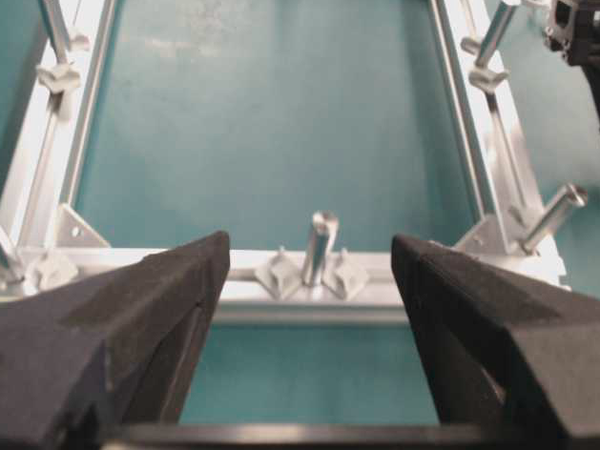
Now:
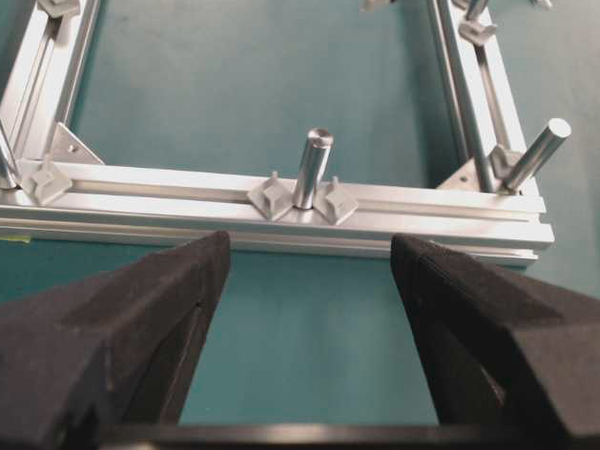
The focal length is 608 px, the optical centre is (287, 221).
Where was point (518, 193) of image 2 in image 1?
[535, 253]
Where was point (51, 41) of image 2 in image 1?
[53, 116]
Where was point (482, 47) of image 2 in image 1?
[493, 95]
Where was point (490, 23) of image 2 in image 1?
[502, 70]
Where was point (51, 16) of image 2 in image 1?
[52, 92]
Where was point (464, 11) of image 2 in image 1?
[473, 57]
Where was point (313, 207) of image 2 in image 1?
[322, 282]
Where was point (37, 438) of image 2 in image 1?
on the gripper
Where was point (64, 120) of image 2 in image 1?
[69, 201]
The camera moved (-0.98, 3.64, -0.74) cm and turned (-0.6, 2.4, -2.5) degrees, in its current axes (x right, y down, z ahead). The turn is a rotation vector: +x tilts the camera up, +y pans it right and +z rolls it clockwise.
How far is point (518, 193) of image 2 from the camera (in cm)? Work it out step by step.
In image 1: (535, 253)
Lens distortion: small
Corrected for the turn = (535, 253) rotated by (0.6, -2.4, 2.5) degrees = (504, 256)
Disparity in y = 256 - 193 = 63 px
Pixels from centre = 256 - 221 = 35 px
Depth = (focal length × move down - pixels from centre × move ahead) / disparity = (608 × 3.64 - 35 × (-0.74)) / 63 = (2213.12 - (-25.9)) / 63 = 2239.02 / 63 = 35.5 cm
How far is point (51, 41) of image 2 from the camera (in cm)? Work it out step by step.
In image 1: (53, 116)
Lens distortion: small
Corrected for the turn = (53, 116) rotated by (0.6, -2.4, 2.5) degrees = (28, 97)
Disparity in y = 97 - 41 = 56 px
Pixels from centre = 97 - 221 = -124 px
Depth = (focal length × move down - pixels from centre × move ahead) / disparity = (608 × 3.64 - (-124) × (-0.74)) / 56 = (2213.12 - 91.76) / 56 = 2121.36 / 56 = 37.9 cm
